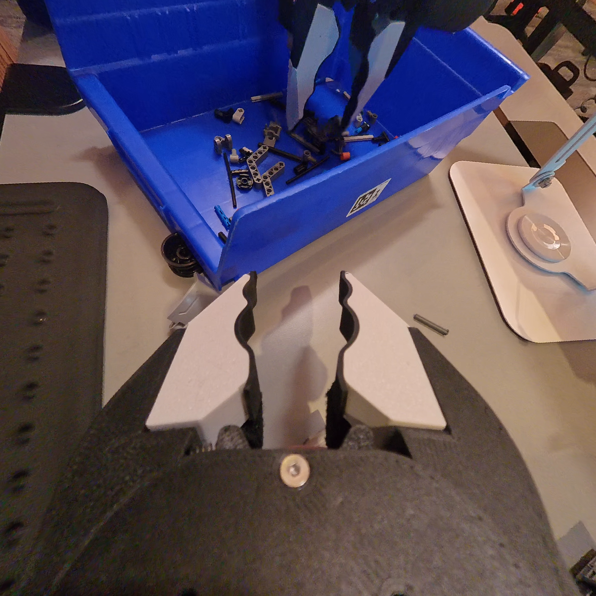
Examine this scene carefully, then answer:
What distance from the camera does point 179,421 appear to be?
6.2cm

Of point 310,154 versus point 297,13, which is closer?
point 297,13

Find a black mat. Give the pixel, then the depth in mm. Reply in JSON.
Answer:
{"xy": [42, 322], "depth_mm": 153}

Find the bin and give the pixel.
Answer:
(306, 222)

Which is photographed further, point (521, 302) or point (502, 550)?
point (521, 302)

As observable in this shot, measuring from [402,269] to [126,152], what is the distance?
0.241 m

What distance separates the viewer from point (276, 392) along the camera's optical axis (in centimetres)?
18.2

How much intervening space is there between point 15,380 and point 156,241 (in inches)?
4.80

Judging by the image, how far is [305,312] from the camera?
20.8 centimetres

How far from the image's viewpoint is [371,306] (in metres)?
0.104

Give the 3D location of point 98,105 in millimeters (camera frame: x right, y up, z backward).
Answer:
(-144, 139, -181)

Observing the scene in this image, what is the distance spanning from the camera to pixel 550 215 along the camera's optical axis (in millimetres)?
300

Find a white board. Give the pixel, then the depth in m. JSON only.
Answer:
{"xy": [503, 258], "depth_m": 0.265}

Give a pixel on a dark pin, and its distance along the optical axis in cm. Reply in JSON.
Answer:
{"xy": [430, 324], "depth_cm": 22.0}

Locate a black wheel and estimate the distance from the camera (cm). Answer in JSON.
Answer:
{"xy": [180, 256], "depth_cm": 19.8}

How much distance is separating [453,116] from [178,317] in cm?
23.2

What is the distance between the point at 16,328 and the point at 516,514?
23.4cm

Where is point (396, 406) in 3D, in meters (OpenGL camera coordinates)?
(0.026, -0.028, -0.065)

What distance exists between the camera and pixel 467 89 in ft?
0.764

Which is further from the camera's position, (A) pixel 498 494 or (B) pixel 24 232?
(B) pixel 24 232

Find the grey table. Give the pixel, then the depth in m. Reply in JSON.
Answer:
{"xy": [403, 274], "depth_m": 0.240}

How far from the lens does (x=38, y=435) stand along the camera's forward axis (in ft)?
0.440

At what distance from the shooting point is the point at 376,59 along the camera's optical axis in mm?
214
